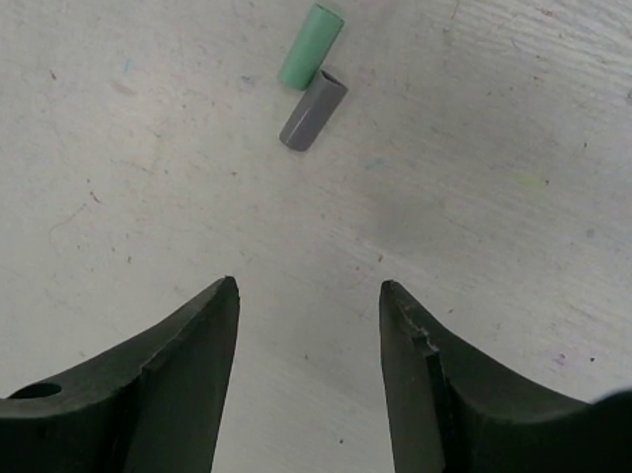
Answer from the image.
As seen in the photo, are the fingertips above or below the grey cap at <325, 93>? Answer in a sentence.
In the photo, the fingertips are below the grey cap at <325, 93>.
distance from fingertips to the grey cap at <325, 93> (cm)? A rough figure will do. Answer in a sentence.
The grey cap at <325, 93> lies roughly 9 centimetres from the fingertips.
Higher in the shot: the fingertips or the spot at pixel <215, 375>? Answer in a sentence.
In the shot, the fingertips appear higher than the spot at pixel <215, 375>.
